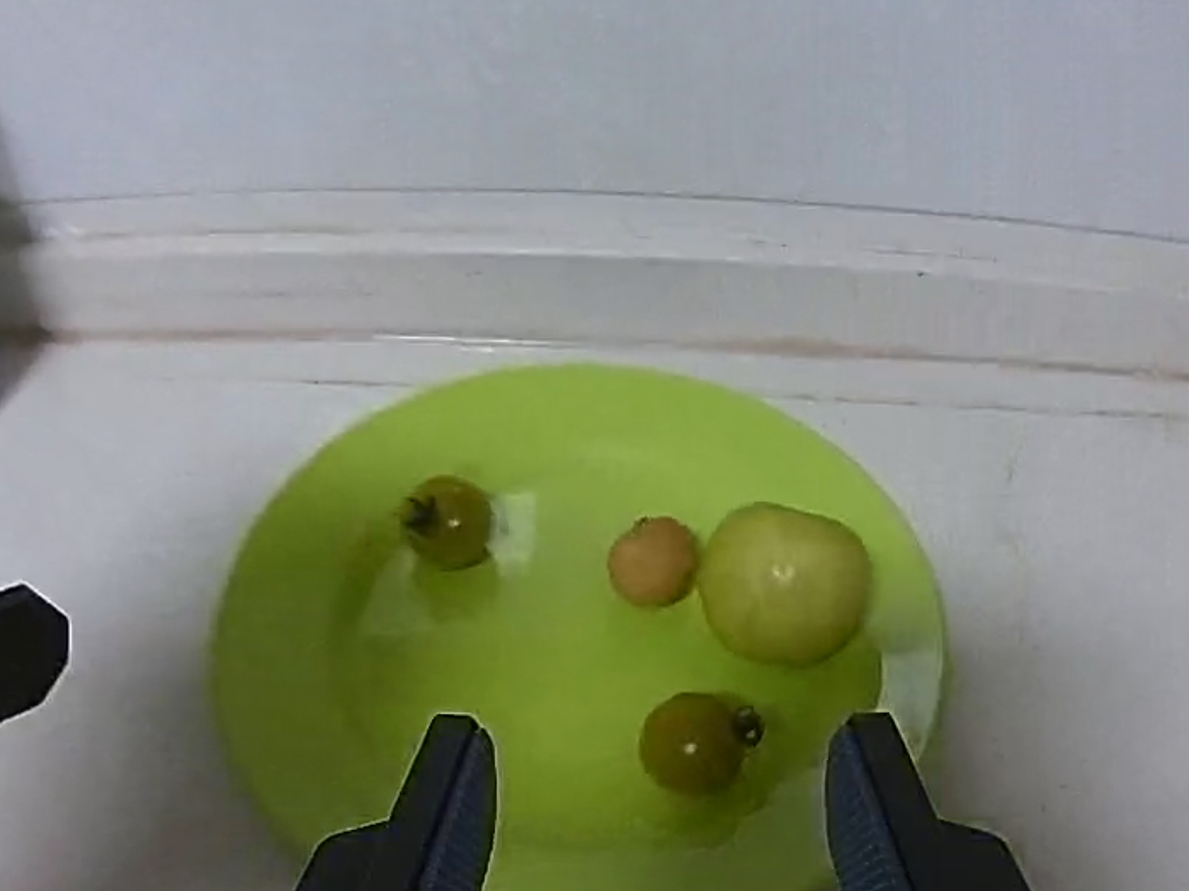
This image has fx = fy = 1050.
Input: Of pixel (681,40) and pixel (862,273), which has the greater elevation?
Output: Pixel (681,40).
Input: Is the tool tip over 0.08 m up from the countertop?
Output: Yes.
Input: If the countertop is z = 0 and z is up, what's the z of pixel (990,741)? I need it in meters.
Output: 0.000 m.
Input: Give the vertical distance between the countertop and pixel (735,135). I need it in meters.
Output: 0.092 m.
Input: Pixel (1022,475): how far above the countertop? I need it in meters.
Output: 0.000 m.
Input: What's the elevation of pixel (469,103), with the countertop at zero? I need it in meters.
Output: 0.101 m.
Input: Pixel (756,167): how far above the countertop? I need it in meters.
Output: 0.078 m.
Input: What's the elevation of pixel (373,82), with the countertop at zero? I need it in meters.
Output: 0.111 m.
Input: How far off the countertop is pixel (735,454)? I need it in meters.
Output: 0.016 m.
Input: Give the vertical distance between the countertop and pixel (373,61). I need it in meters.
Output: 0.119 m.
